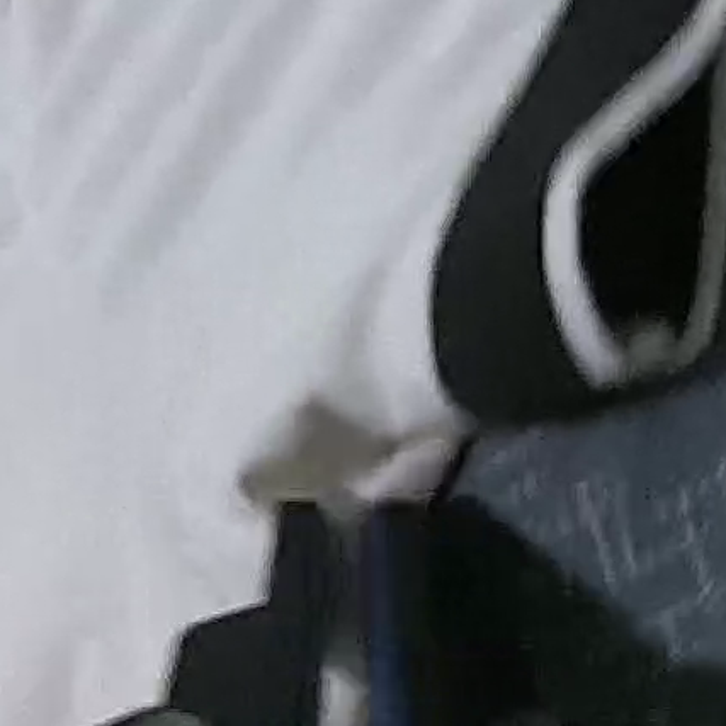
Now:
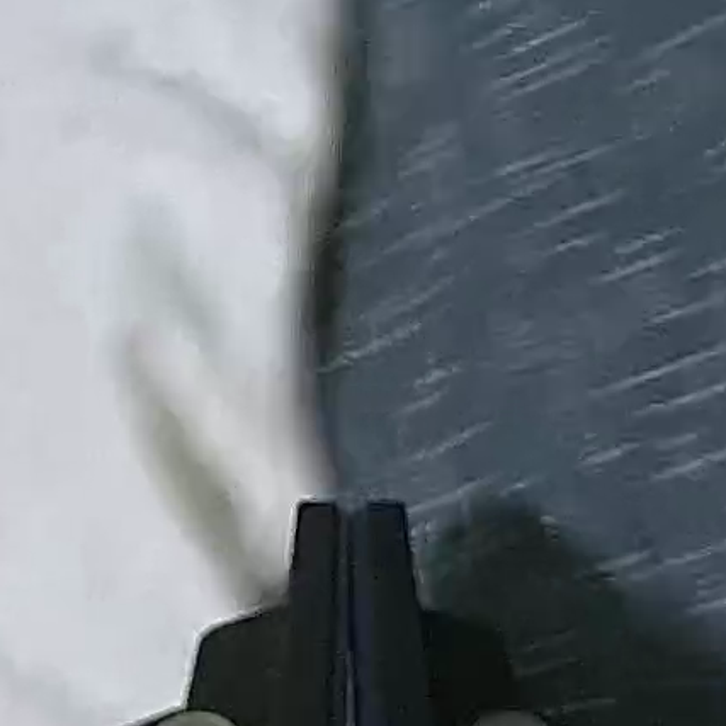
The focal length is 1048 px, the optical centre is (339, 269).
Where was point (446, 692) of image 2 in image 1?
on the gripper
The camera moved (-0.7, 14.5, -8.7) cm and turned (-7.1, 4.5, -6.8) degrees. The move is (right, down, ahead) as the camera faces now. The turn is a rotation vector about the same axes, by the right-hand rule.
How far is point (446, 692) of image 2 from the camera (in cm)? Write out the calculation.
In image 1: it moves with the camera, so can't triangulate
Depth by eye ≈ 8.7 cm
